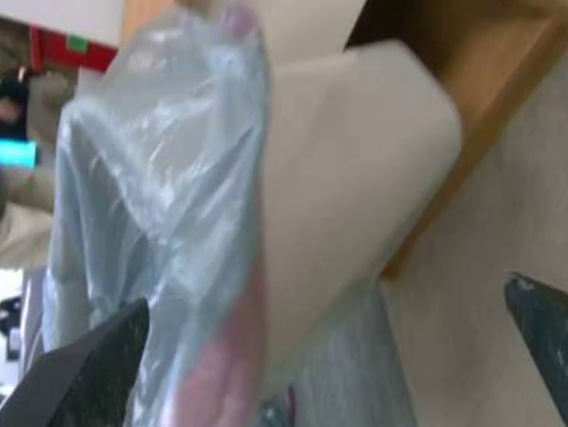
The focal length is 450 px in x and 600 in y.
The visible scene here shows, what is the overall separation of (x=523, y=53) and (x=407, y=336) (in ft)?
1.175

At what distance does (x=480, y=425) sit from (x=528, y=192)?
232 mm

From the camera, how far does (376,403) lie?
0.771 m

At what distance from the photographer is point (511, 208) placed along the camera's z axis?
1.868 ft

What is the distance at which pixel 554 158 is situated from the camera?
0.526 m

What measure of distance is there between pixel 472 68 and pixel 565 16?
0.372ft

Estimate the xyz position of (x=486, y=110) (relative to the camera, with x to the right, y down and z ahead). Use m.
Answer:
(0.247, -0.093, 0.547)

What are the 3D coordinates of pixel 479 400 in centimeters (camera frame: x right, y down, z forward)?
(25.7, 18.4, 57.0)

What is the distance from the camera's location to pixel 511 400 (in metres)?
0.528

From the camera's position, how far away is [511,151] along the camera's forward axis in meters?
0.576

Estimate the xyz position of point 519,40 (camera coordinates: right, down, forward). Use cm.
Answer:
(26.8, -14.7, 51.2)

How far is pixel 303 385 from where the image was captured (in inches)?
38.93

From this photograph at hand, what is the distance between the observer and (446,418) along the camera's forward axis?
62.0 cm

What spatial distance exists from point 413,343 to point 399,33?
0.361 meters

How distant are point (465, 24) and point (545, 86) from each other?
114 millimetres

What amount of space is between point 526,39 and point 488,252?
0.206 meters

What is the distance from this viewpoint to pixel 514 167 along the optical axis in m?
0.571

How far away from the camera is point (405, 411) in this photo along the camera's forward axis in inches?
27.93
